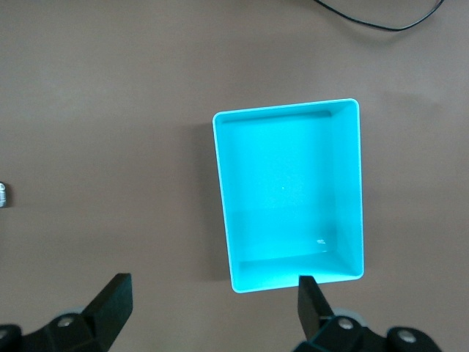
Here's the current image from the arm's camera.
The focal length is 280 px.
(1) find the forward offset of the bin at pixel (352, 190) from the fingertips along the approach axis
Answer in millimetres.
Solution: ~353 millimetres
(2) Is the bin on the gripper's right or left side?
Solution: right
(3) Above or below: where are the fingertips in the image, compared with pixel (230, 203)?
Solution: below
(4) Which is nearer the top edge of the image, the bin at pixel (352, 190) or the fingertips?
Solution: the bin at pixel (352, 190)
